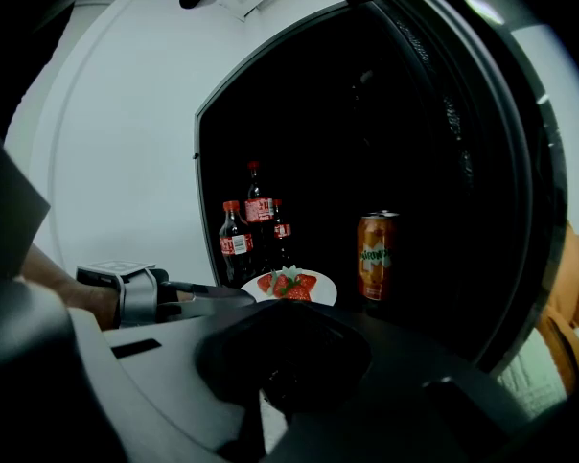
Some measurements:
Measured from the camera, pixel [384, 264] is 0.150 m away.
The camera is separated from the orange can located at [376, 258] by 0.155 m.
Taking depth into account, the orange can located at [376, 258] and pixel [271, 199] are 0.217 m apart.
